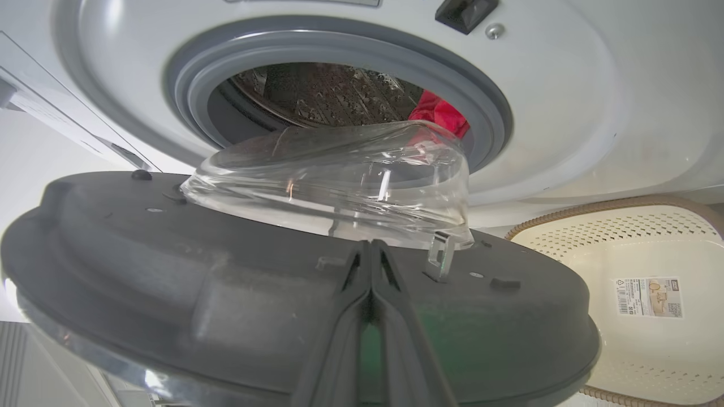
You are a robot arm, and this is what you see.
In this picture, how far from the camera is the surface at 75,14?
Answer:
about 16.1 cm
